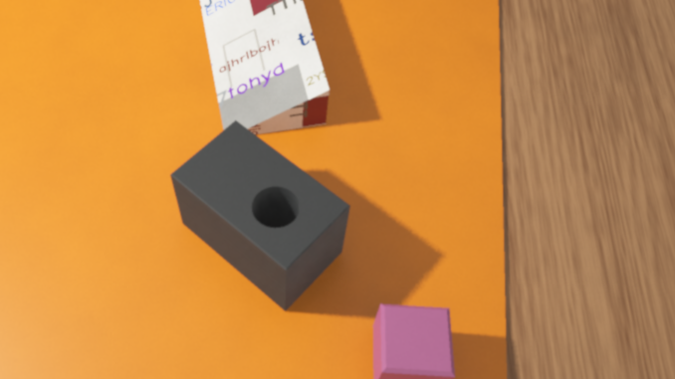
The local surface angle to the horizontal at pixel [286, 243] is 0°.
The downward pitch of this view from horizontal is 58°.
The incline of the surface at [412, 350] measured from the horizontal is 0°.
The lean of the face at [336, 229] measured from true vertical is 0°.
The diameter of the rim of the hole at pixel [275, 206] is 0.018 m.
